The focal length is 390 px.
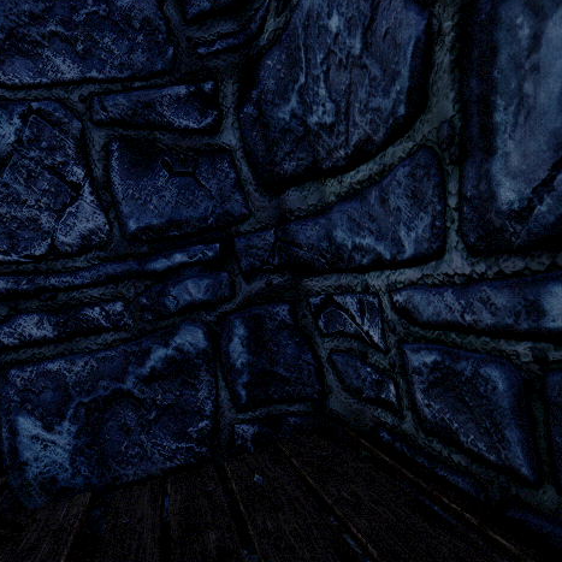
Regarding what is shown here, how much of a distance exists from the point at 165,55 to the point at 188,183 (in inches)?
26.9

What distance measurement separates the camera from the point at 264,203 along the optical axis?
2185mm

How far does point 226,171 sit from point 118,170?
58 cm

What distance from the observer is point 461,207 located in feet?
3.69

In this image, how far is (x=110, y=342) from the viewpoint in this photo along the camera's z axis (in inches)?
77.6

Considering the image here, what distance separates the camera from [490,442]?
1.16 metres

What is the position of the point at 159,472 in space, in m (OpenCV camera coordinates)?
(-0.67, 1.06, 1.98)

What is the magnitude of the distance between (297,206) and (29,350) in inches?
61.8

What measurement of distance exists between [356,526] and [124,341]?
1431mm

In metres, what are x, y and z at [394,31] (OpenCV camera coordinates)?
(0.33, -0.73, 1.27)

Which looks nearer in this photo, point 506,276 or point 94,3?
point 506,276

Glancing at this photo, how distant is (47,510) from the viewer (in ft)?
5.17

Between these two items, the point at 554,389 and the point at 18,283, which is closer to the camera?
the point at 554,389

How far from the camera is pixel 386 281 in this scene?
153 centimetres

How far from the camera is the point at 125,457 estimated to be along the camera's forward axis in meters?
1.94

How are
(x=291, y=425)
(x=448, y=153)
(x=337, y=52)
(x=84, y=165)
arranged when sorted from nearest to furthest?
(x=448, y=153), (x=337, y=52), (x=84, y=165), (x=291, y=425)

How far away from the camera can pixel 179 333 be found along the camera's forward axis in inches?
81.8

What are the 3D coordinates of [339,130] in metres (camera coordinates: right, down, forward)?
(0.23, -0.60, 1.66)

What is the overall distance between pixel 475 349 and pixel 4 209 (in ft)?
7.09

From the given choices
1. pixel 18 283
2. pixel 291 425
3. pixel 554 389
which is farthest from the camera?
pixel 291 425

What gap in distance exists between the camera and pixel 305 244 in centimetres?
207

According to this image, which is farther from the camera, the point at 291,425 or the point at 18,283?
the point at 291,425

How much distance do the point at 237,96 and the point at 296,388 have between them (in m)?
1.64
